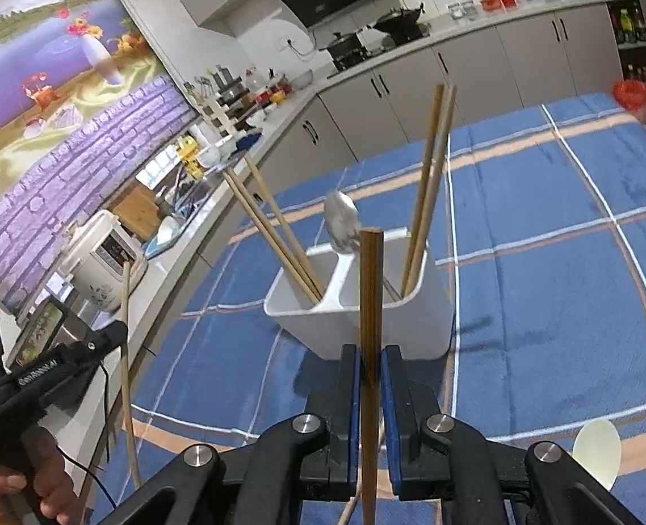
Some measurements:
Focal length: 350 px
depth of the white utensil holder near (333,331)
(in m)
0.294
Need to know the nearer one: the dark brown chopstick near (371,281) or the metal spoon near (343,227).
dark brown chopstick
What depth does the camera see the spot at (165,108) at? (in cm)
166.5
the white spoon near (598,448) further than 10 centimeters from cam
Yep
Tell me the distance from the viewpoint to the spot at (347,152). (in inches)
87.3
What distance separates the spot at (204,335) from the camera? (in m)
0.521
